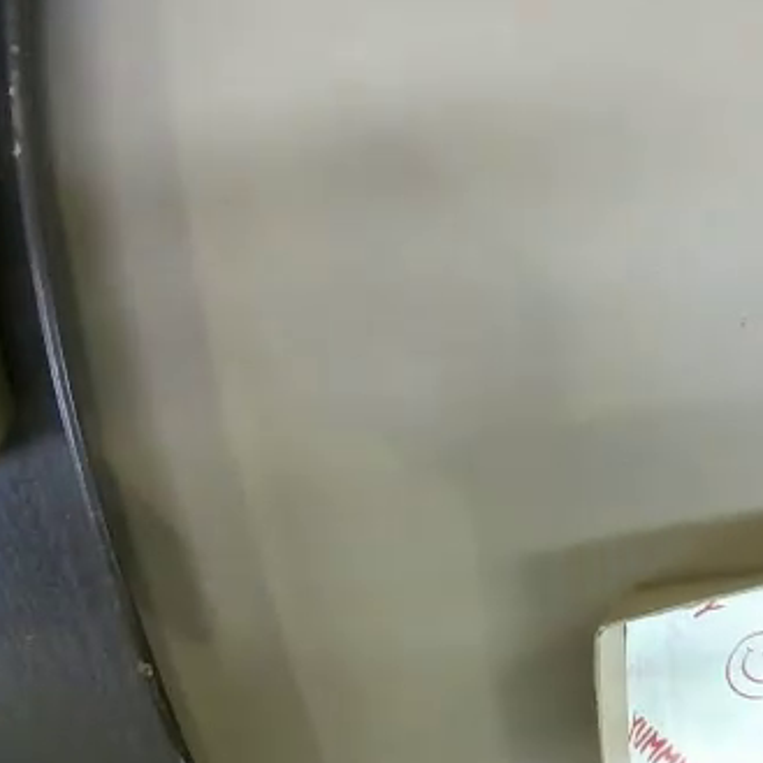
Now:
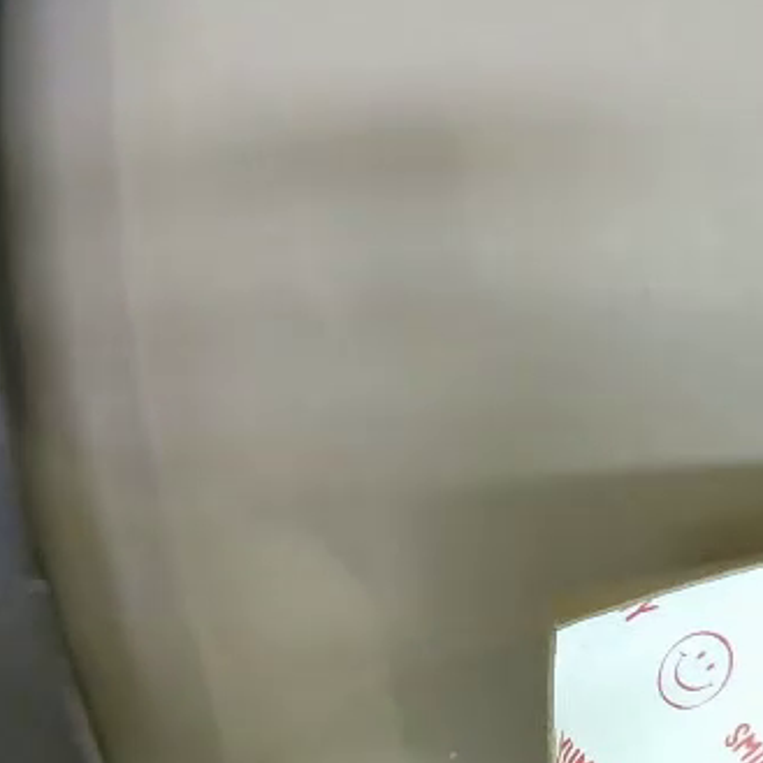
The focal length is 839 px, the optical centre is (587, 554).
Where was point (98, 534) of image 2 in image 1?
[210, 603]
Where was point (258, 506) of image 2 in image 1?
[377, 563]
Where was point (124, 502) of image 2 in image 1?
[236, 569]
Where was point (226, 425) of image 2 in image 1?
[338, 486]
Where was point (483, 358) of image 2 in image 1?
[594, 400]
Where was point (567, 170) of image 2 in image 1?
[661, 210]
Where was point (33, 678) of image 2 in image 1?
[148, 750]
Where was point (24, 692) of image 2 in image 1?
out of view
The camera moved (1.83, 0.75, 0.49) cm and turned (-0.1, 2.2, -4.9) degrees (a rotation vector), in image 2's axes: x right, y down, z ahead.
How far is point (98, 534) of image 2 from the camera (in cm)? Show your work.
In image 1: (210, 603)
Lens distortion: too large to triangulate
Estimated depth ≈ 16.6 cm
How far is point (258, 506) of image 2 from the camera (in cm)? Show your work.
In image 1: (377, 563)
Lens distortion: too large to triangulate
Estimated depth ≈ 16.8 cm
